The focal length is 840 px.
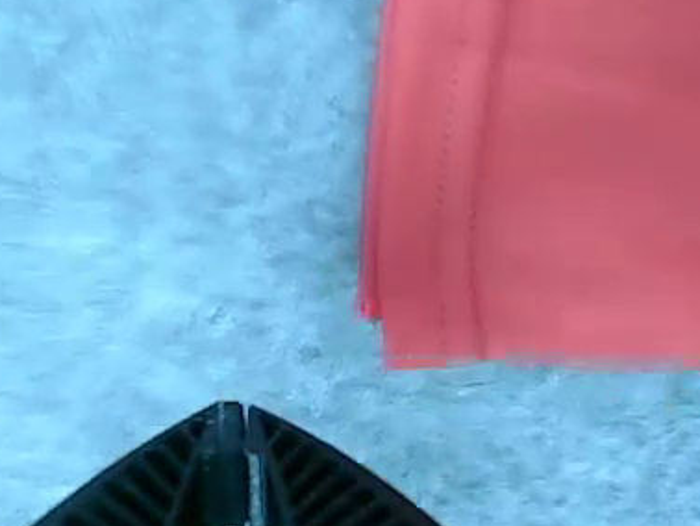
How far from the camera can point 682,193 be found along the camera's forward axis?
0.542 feet

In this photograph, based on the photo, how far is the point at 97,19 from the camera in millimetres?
143

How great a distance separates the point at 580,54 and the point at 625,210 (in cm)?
3.1

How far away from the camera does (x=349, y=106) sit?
15.3 cm

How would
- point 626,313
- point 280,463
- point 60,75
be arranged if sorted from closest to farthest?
1. point 280,463
2. point 60,75
3. point 626,313

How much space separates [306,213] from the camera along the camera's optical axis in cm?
16.1

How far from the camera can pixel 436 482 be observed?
0.623ft

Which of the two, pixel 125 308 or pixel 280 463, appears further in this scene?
pixel 125 308

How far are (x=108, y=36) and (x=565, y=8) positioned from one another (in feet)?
0.257

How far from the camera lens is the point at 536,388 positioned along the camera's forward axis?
7.16 inches

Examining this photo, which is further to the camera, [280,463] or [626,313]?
[626,313]

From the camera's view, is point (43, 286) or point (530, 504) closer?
point (43, 286)

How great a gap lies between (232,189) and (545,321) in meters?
0.068

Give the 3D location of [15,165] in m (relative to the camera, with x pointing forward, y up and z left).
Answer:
(0.151, 0.018, 0.062)

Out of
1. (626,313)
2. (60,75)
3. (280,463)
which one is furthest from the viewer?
(626,313)

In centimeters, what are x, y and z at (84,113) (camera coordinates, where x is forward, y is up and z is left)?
(14.9, 2.7, 4.8)

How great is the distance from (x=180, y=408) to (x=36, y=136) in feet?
0.209

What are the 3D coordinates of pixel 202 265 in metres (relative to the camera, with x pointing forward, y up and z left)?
(0.163, -0.001, 0.029)

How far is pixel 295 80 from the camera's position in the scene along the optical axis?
15.1 centimetres

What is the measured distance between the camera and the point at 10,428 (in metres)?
0.175

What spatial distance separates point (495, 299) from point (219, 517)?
0.247 ft

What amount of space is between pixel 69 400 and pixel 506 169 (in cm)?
10.0

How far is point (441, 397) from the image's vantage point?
0.593 feet
